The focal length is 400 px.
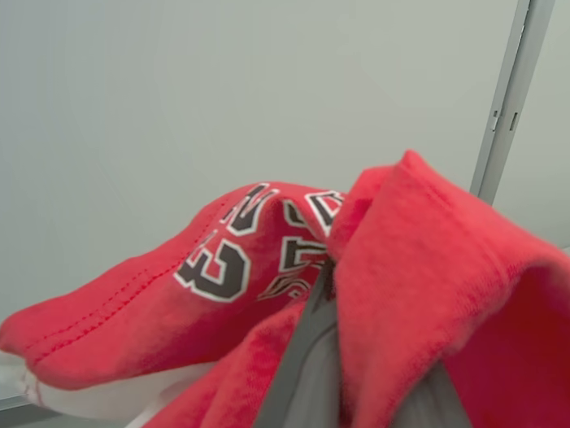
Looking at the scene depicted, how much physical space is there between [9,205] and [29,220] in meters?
0.03

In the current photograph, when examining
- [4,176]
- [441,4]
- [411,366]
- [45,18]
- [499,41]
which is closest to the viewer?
[411,366]

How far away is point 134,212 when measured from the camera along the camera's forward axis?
0.55 meters

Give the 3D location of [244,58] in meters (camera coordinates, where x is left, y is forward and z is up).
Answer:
(0.047, 0.509, 0.191)

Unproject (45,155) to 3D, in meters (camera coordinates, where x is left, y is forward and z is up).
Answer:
(0.264, 0.489, 0.065)

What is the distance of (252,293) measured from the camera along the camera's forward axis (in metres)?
0.11

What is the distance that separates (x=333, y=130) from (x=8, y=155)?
39.3 centimetres

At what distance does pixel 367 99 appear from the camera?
58.8 centimetres

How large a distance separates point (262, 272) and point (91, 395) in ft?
0.21

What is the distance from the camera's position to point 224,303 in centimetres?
10.9

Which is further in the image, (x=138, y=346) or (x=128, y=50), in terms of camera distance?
(x=128, y=50)

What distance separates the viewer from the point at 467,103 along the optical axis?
64.9cm

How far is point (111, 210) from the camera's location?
53.8 cm

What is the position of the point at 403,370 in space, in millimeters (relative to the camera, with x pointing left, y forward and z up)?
(-19, 60, -25)

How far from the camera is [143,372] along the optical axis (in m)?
0.12

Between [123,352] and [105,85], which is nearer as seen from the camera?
[123,352]

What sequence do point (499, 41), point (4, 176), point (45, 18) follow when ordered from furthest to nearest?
point (499, 41) > point (4, 176) > point (45, 18)

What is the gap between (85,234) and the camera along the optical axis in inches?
21.28

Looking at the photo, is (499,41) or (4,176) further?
(499,41)

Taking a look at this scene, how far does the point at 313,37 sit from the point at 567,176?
677 mm

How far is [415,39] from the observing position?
0.57 metres

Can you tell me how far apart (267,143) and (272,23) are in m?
0.15

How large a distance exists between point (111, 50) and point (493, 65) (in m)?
0.57
